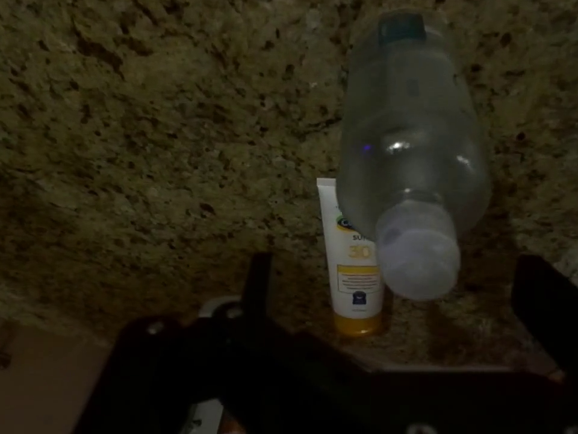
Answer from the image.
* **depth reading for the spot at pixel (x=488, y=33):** 23.7cm.
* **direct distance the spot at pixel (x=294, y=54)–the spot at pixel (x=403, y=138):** 13.1cm.
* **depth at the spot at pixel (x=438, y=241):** 13.7cm.
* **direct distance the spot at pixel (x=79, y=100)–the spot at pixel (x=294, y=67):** 15.5cm.
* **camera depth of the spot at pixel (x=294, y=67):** 27.0cm.
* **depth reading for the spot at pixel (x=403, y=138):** 15.9cm.
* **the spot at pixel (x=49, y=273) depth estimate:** 47.5cm.
